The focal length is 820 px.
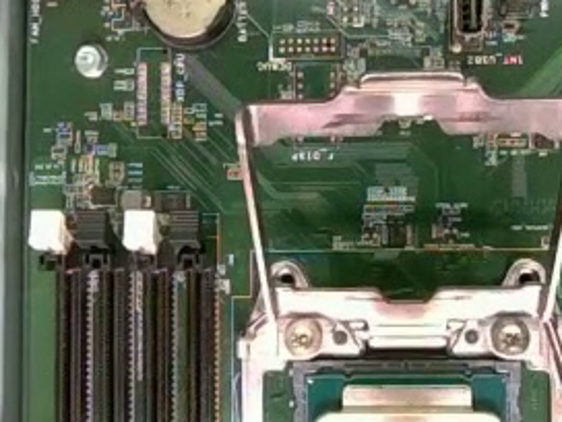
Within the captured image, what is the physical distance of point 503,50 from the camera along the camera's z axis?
18.6 centimetres

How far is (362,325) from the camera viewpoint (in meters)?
0.18

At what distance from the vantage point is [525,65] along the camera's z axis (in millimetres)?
185

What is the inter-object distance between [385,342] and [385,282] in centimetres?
1.4

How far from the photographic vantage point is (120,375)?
19.2 centimetres

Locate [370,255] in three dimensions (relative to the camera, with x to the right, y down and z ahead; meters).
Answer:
(0.021, 0.010, 0.189)

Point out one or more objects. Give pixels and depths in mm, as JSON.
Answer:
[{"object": "cpu cover", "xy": [408, 96], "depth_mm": 136}]

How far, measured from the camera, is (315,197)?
191 millimetres

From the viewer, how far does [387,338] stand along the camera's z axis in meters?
0.18

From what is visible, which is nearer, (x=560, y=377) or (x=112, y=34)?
(x=560, y=377)

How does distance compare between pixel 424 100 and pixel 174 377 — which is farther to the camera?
pixel 174 377

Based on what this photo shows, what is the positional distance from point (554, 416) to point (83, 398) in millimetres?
108

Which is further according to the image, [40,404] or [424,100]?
[40,404]

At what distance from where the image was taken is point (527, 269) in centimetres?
18.4

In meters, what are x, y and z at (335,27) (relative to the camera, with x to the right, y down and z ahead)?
(0.013, -0.043, 0.191)

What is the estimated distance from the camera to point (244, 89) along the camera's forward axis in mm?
194

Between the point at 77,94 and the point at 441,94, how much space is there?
3.88 inches

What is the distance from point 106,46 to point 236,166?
1.68 inches
